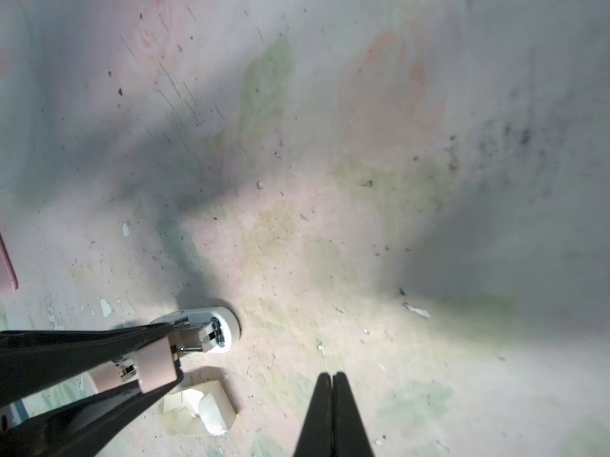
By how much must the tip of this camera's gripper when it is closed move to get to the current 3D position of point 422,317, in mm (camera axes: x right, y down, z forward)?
(45, -17, 18)

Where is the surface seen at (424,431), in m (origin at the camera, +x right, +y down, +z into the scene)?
(0.059, 0.094, 0.118)

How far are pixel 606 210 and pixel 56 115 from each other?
36.5cm

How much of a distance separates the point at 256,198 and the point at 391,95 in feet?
0.28

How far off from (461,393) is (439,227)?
0.07 m

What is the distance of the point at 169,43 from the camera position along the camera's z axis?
163mm

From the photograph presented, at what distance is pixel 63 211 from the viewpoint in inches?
10.98

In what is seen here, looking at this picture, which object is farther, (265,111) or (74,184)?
(74,184)

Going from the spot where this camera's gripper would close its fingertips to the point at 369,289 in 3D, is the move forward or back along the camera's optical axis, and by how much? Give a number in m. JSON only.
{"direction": "forward", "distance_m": 0.030}

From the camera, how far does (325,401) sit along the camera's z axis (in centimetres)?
7.6

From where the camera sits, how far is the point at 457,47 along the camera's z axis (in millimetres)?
89

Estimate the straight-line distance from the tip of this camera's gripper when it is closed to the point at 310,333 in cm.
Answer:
5.3

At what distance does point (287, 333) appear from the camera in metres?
0.15

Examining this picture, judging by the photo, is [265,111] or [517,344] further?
[265,111]

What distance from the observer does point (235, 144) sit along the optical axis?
0.491ft

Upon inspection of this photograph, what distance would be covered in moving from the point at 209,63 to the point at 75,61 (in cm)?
14.2

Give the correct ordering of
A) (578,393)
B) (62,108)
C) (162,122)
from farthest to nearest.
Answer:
(62,108) > (162,122) > (578,393)

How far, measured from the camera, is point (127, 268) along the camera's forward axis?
0.24 metres

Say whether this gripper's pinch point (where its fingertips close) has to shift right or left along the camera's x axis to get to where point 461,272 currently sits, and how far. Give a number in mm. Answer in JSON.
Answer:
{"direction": "right", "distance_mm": 56}

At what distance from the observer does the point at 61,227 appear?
0.948 ft

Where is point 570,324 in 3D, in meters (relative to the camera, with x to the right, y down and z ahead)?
(0.096, 0.032, 0.083)

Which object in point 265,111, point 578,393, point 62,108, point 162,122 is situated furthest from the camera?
point 62,108

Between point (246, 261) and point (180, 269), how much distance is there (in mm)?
66

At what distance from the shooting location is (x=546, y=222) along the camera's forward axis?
8.2 centimetres

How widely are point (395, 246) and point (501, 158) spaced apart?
0.164 ft

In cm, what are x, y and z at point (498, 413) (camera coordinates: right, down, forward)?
(8.3, 7.4, 9.9)

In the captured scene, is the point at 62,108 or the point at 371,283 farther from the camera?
the point at 62,108
